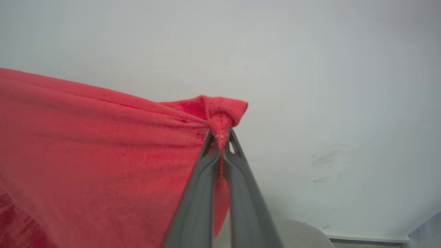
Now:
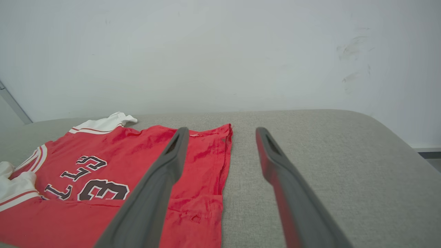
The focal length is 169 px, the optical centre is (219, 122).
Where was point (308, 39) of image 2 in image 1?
[284, 144]
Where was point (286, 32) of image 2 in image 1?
[262, 134]
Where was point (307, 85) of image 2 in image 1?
[277, 180]
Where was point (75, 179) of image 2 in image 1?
out of view
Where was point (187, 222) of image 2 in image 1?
out of view
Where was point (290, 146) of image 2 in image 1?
out of view
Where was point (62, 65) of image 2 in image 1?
out of view
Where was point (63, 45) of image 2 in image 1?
out of view
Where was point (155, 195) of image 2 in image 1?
on the gripper
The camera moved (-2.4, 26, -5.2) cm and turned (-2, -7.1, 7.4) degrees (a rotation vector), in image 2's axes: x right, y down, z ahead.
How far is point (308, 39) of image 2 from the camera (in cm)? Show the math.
Match in image 1: (284, 144)
Lens distortion: small
Without the rotation = (284, 144) rotated by (2, 7.1, -7.4) degrees = (311, 129)
Disparity in y = 129 − 39 = 90 px
Pixels from centre = 129 − 122 = 7 px
Depth = (focal length × move down − pixels from centre × move ahead) / disparity = (169 × 26 − 7 × (-5.2)) / 90 = (4394 − (-36.4)) / 90 = 4430.4 / 90 = 49.2 cm
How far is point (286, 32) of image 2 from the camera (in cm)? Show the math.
Match in image 1: (262, 134)
Lens distortion: small
Without the rotation = (262, 134) rotated by (2, 7.1, -7.4) degrees = (286, 121)
Disparity in y = 121 − 32 = 89 px
Pixels from centre = 121 − 122 = -1 px
Depth = (focal length × move down − pixels from centre × move ahead) / disparity = (169 × 26 − (-1) × (-5.2)) / 89 = (4394 − 5.2) / 89 = 4388.8 / 89 = 49.3 cm
